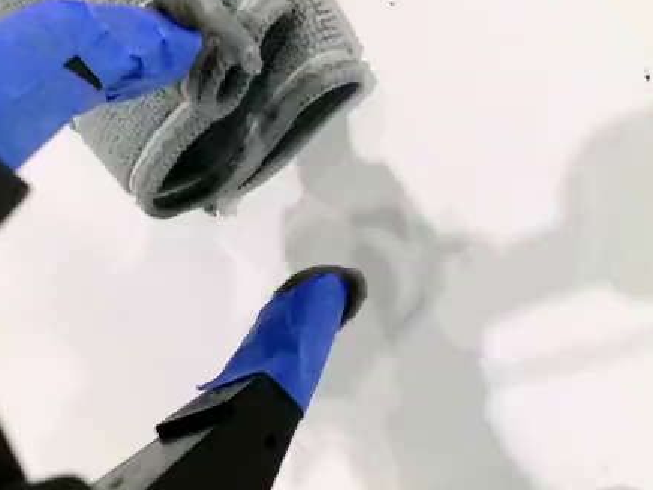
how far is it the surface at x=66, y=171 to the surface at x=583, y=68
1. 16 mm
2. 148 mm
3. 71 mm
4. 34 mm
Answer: 2.
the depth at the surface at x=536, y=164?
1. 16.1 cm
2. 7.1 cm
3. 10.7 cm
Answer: 1.
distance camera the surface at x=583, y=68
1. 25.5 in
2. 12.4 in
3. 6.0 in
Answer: 3.
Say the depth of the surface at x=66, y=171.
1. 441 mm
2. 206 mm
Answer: 2.
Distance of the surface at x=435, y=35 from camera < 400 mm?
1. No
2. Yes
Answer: 2.
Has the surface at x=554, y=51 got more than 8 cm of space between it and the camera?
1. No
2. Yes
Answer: 2.
